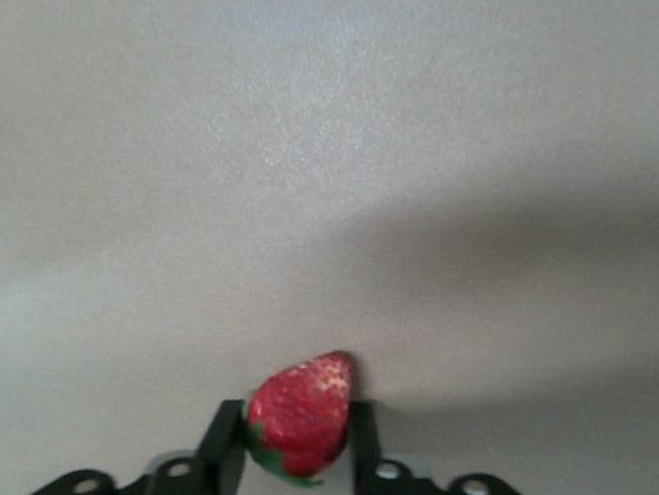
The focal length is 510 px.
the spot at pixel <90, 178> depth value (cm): 17.0
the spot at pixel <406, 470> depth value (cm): 11.7
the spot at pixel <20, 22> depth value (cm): 16.8
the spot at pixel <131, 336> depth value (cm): 17.4
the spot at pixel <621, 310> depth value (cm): 13.3
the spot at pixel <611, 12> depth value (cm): 12.4
